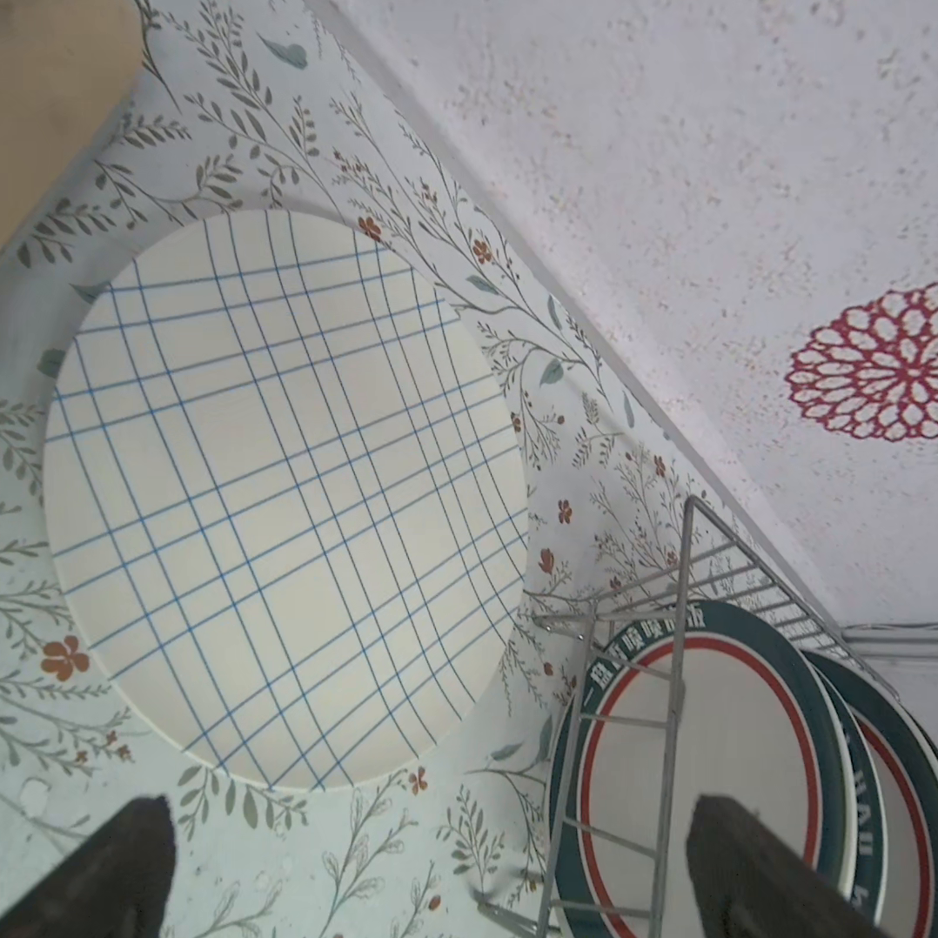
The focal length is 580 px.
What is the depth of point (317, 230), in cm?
29.2
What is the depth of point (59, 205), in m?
0.230
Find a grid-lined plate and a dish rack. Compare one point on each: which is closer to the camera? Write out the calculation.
Grid-lined plate: pixel (286, 494), depth ≈ 26.9 cm
Dish rack: pixel (599, 611), depth ≈ 41.4 cm
Comparison: 26.9 < 41.4
Closer to the camera: grid-lined plate
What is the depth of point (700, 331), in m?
0.490
